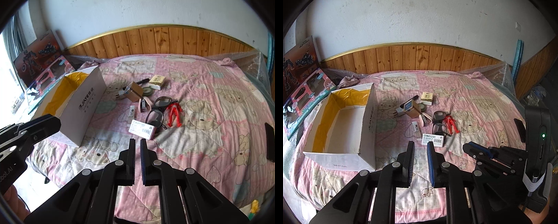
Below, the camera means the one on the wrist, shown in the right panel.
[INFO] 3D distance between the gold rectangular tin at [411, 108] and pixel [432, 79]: 0.38 m
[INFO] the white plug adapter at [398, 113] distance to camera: 0.42 m
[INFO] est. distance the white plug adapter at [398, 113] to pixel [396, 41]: 0.51 m
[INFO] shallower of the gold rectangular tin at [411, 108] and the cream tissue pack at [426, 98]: the gold rectangular tin
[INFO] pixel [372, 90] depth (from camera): 0.36 m
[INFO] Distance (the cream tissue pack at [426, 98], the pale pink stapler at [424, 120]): 0.13 m
